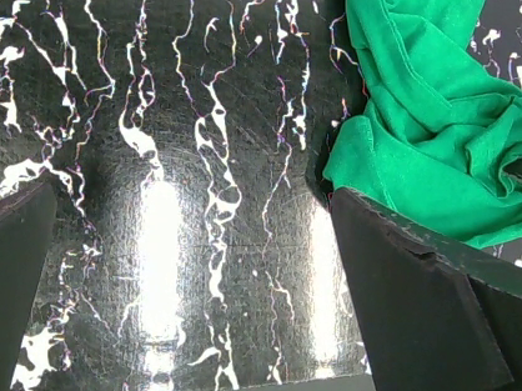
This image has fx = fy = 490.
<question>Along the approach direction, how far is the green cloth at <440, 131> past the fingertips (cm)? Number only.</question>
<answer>17.4</answer>
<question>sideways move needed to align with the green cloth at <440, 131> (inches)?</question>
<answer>right by 7.6</answer>
